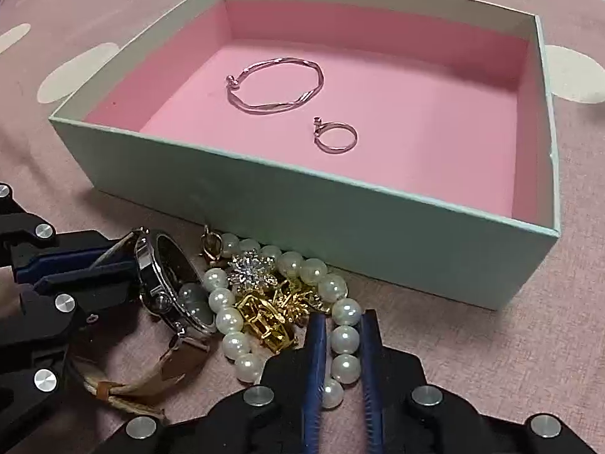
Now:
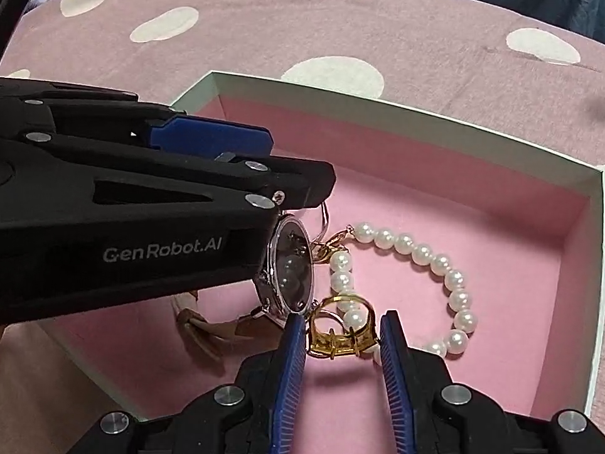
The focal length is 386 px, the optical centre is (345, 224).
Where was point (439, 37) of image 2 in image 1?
out of view
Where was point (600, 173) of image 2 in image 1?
[531, 17]
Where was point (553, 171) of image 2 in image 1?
[494, 21]
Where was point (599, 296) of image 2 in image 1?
[538, 68]
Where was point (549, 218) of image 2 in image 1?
[499, 64]
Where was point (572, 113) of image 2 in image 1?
hidden
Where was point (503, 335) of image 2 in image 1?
[474, 138]
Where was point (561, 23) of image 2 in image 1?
out of view
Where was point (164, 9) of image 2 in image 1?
out of view
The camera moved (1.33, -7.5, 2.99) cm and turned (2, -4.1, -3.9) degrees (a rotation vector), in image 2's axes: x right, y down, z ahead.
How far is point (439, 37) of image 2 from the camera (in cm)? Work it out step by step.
In image 1: out of view, so can't triangulate
Estimated depth ~ 27.7 cm
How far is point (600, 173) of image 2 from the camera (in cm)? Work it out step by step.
In image 1: (531, 17)
Lens distortion: too large to triangulate
Estimated depth ~ 12.9 cm
